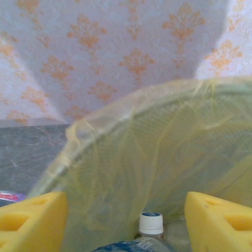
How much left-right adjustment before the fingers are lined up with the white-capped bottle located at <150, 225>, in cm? Right 3.0 cm
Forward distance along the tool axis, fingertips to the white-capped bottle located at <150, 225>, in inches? 4.1 in
